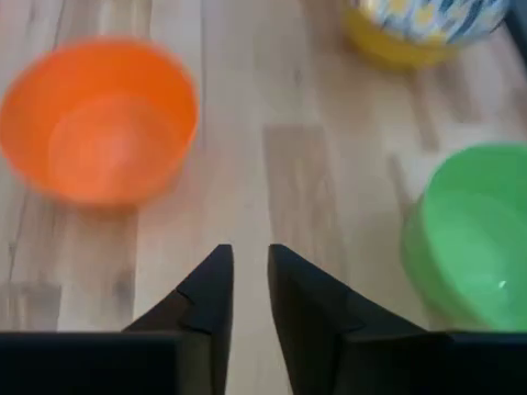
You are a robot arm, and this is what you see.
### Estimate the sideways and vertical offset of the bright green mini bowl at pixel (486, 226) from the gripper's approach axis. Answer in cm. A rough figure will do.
right by 17 cm and down by 4 cm

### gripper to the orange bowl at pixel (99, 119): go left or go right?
left

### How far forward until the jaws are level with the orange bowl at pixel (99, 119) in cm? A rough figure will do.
about 17 cm

